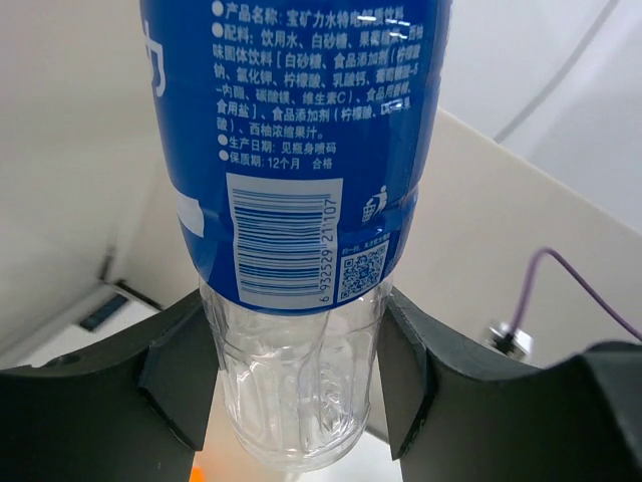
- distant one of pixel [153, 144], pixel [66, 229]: pixel [153, 144]
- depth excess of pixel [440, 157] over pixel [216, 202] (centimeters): 52.4
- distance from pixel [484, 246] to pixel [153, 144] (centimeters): 57.9
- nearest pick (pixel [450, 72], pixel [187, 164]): pixel [187, 164]
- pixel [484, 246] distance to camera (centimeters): 64.7
